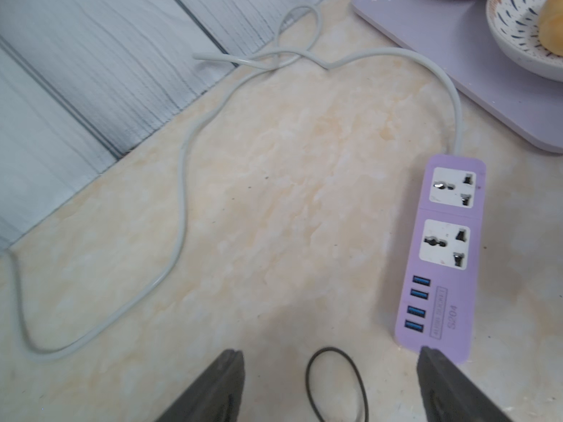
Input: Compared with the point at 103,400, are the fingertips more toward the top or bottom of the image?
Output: top
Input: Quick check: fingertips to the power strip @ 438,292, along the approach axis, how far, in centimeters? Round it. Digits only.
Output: 6
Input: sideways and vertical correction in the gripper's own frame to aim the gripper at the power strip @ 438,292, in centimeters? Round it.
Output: right: 8, down: 3
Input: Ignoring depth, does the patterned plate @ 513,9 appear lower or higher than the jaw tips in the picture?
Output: higher
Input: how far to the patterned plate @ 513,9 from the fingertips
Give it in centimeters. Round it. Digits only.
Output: 37
